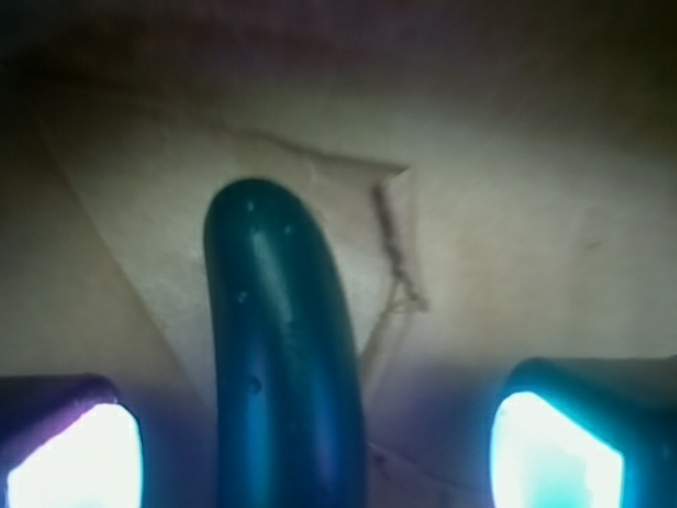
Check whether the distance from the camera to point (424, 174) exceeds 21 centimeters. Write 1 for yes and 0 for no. 0
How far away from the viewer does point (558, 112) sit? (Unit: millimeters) 102 millimeters.
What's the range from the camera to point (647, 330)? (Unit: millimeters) Point (647, 330) sits about 104 millimeters away.
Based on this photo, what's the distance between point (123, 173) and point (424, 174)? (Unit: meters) They're about 0.066 meters apart.
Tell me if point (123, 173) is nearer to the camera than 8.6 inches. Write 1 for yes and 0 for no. 1
